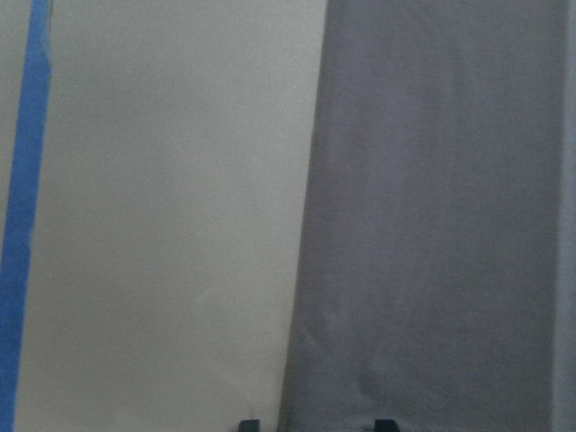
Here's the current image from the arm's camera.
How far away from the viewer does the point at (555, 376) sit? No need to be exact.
approx. 17cm
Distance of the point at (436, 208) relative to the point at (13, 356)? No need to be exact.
approx. 17cm
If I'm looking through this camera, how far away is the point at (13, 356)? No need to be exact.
approx. 15cm
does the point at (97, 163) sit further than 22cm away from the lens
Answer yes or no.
no
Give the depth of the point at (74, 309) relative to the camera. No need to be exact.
approx. 15cm
